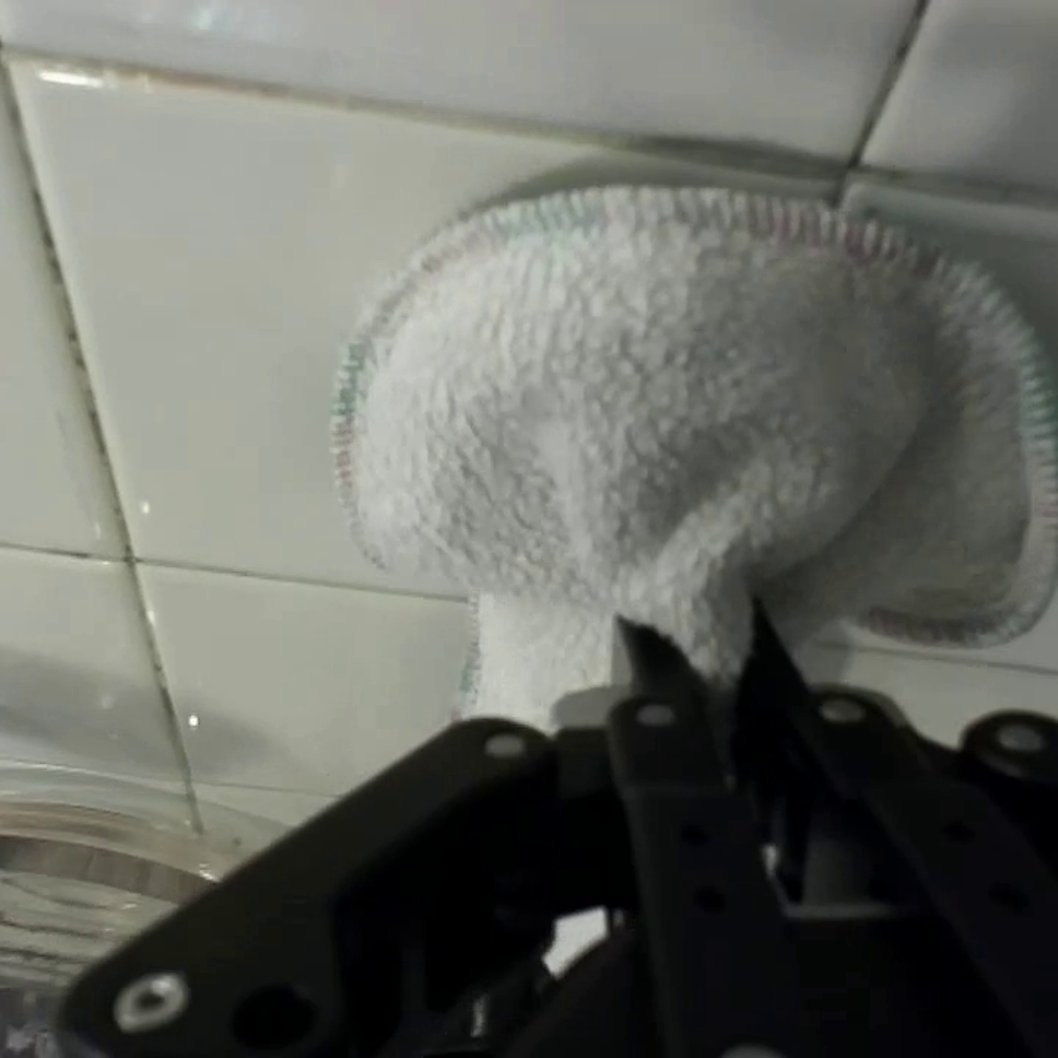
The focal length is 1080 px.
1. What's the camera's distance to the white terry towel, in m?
It's 0.138 metres away.
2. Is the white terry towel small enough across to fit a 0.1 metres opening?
Yes
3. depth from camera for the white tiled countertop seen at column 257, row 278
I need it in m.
Roughly 0.163 metres from the viewpoint.
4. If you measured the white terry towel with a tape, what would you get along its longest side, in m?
Maybe 0.103 metres.
